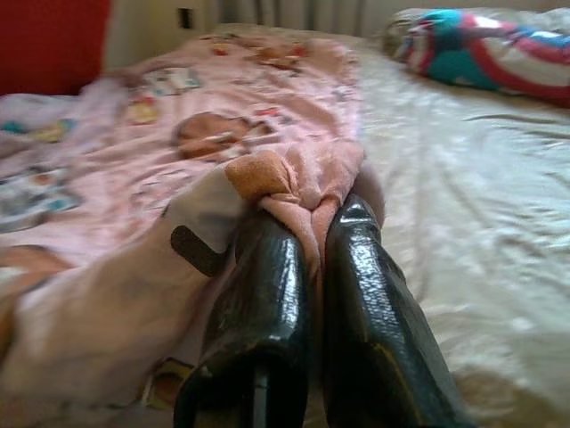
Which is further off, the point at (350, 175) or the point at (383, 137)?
the point at (383, 137)
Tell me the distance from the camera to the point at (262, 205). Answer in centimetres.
around 8.3 cm
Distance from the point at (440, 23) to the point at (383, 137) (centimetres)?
around 53.6 cm
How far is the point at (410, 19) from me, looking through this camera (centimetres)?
around 124.4 cm
